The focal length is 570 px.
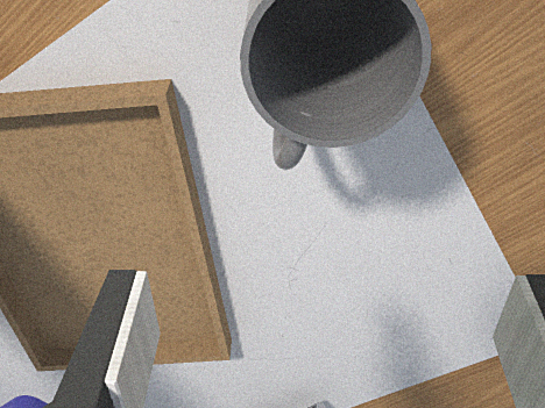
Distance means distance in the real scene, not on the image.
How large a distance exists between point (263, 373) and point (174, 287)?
125 millimetres

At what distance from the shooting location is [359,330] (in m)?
0.450

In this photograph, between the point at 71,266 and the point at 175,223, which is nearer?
the point at 175,223

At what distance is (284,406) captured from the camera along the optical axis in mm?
514

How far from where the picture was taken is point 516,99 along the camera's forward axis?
0.329 m

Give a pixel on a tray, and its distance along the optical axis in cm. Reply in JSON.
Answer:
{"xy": [77, 209], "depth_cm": 37.9}

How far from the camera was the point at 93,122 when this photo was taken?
340 millimetres

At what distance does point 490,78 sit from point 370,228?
0.407 feet

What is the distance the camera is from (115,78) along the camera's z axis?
0.326 m

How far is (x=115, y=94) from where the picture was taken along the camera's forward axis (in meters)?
0.316

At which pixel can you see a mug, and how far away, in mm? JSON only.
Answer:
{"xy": [331, 45], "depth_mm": 293}

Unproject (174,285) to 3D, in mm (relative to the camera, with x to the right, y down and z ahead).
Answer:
(-73, 60, 419)

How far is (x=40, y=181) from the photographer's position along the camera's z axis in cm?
36.6

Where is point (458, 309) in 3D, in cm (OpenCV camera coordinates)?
(14.5, 8.3, 43.4)

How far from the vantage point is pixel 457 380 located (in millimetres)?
489

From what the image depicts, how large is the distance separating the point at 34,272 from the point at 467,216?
0.310 metres

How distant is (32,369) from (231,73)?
326mm
